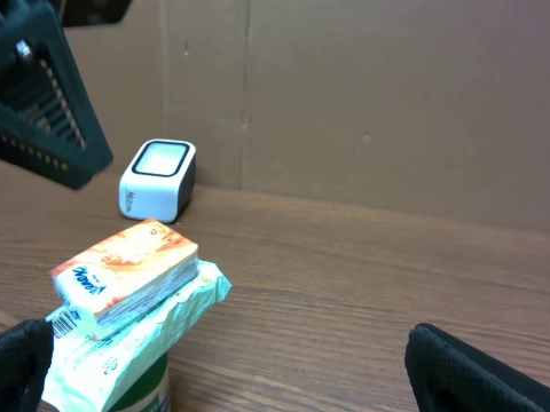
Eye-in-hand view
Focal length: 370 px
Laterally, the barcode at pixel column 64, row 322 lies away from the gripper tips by 3.5 in left.
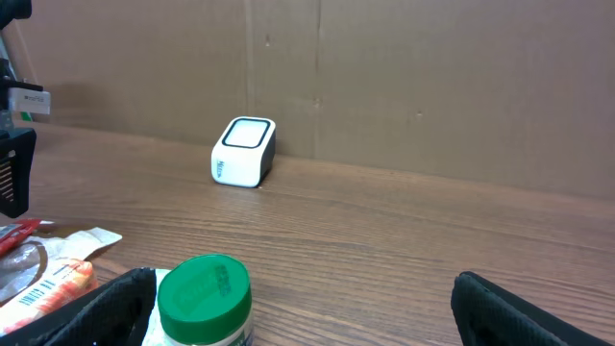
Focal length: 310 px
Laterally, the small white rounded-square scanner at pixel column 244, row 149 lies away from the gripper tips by 4.1 in left.
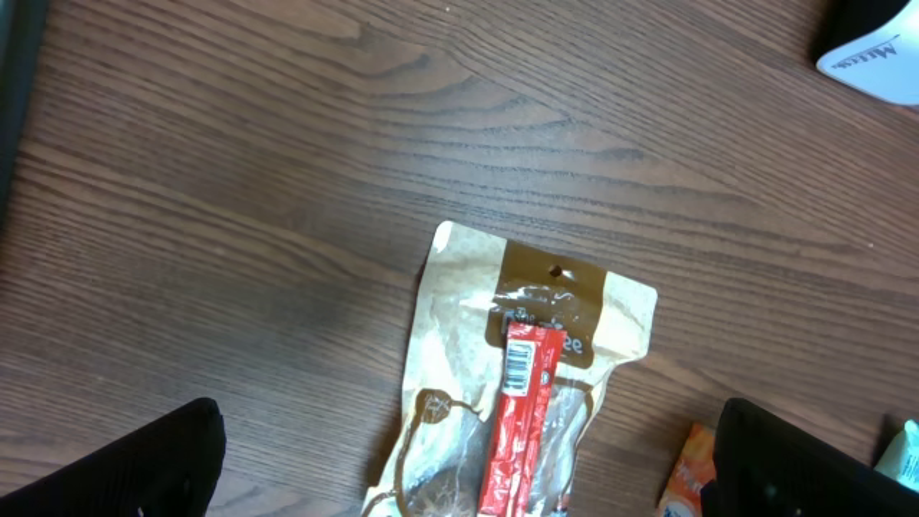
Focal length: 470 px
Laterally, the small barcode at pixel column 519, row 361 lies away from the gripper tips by 1.3 in right.
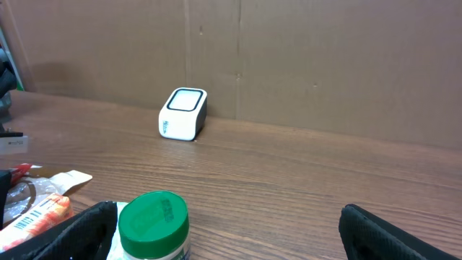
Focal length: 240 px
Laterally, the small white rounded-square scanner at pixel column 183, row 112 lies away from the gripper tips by 4.1 in left.
